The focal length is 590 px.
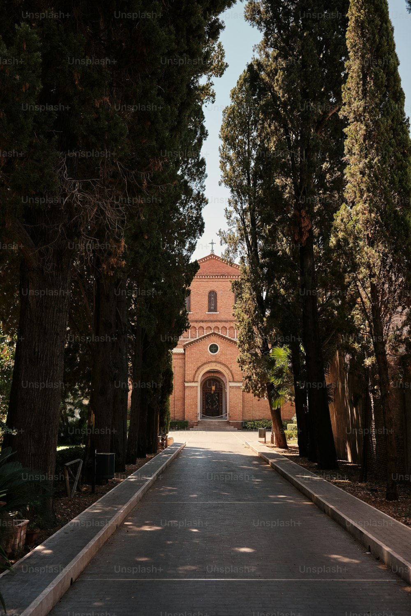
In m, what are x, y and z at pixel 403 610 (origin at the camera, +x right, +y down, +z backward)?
(1.78, 2.72, -5.24)

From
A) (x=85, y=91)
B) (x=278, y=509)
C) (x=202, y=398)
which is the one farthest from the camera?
(x=202, y=398)

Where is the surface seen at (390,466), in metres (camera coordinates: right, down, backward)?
(3.49, 2.99, -11.02)

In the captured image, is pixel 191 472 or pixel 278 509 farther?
pixel 191 472

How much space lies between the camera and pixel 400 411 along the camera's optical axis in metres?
13.3

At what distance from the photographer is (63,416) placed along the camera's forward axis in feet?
88.7

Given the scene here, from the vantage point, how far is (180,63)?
384 inches

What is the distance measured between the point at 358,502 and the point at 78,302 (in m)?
9.77

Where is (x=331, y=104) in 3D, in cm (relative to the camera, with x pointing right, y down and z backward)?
(379, -612, -1761)

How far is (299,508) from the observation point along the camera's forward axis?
1082cm

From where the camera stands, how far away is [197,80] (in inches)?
579

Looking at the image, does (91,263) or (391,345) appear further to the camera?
(91,263)

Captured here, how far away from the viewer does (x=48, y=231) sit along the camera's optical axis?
8.88 meters

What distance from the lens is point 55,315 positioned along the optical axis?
8.79 m

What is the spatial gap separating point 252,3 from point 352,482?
15.2 meters

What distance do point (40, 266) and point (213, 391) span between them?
41.4 metres

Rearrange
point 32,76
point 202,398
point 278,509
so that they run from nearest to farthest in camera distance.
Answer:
point 32,76 → point 278,509 → point 202,398

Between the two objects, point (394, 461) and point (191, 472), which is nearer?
point (394, 461)

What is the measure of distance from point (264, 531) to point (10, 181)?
619 cm

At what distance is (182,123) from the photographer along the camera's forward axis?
1046 cm

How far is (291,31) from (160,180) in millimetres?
10626

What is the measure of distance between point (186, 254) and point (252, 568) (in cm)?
1541

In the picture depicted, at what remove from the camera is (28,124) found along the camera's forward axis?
733cm
